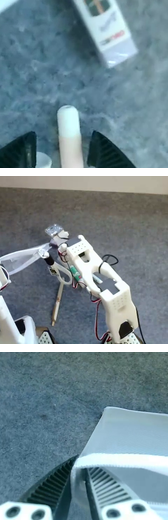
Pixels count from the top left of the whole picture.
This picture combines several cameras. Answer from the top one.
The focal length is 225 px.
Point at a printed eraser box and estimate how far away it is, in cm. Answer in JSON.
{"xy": [100, 18], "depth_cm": 9.8}
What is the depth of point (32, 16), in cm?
11.1
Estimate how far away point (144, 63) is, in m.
0.118
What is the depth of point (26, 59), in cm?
11.6
